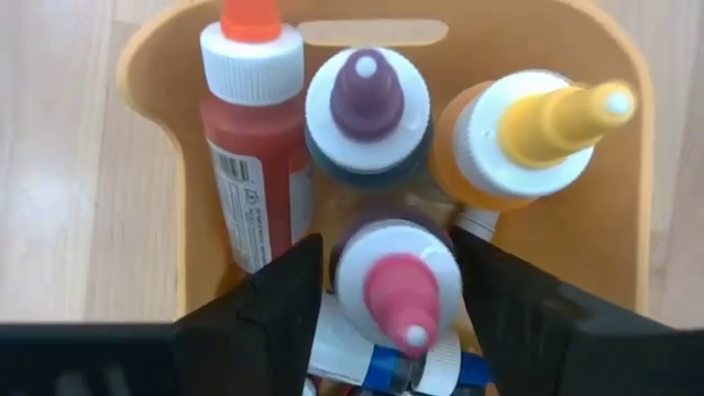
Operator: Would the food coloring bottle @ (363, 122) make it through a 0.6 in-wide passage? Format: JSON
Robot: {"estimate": false}
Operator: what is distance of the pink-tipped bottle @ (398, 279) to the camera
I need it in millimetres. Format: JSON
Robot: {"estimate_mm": 74}
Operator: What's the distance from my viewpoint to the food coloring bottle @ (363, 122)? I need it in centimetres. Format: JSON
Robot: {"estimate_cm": 7.5}
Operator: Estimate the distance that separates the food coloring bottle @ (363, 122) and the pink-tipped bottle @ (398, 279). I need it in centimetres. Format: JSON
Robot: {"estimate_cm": 3.3}
